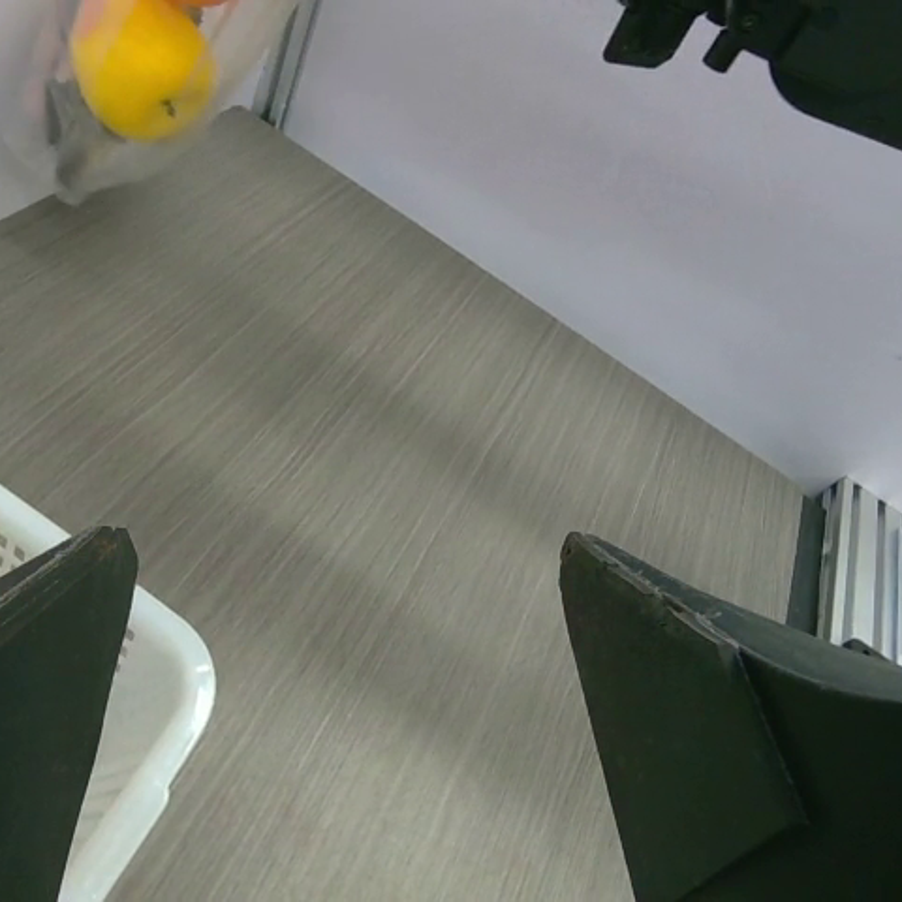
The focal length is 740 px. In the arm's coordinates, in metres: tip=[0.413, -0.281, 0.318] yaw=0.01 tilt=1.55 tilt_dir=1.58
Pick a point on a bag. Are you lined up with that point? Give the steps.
Bag: pixel (136, 77)
Where the gripper would land, going straight down: (177, 842)
Gap right in the picture ~ -0.101 m
Gap up in the picture ~ 0.375 m
Picture right, in the arm's axes = (cos(yaw), sin(yaw)) = (cos(0.01), sin(0.01)) = (1.000, 0.010)
Picture up, in the arm's axes = (-sin(yaw), cos(yaw)) = (-0.010, 1.000)
Move = gap right * picture right + gap up * picture up = -0.101 * (1.000, 0.010) + 0.375 * (-0.010, 1.000) = (-0.105, 0.374) m
Target = tip + move = (0.413, -0.281) + (-0.105, 0.374) = (0.308, 0.093) m
Length of the move = sqrt((-0.105)**2 + 0.374**2) = 0.388 m
Lined up (within 0.02 m)? 0.388 >= 0.02, so no
